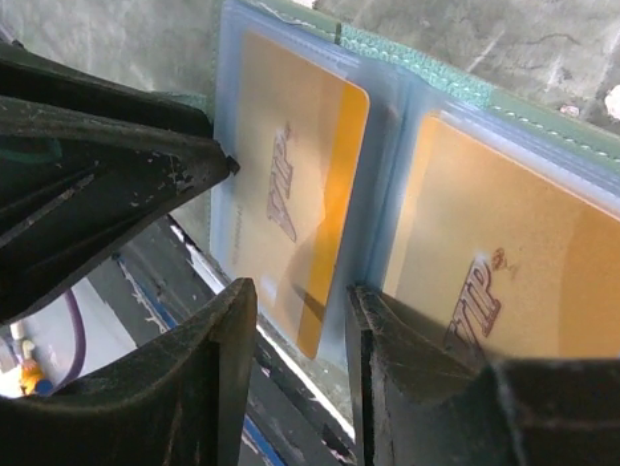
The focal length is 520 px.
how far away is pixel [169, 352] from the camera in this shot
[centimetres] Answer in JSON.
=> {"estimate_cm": 9.3}
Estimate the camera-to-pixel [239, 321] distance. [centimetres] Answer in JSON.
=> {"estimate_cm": 12.0}
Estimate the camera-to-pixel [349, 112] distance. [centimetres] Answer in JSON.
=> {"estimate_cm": 12.4}
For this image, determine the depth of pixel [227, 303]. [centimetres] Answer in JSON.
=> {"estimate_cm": 12.2}
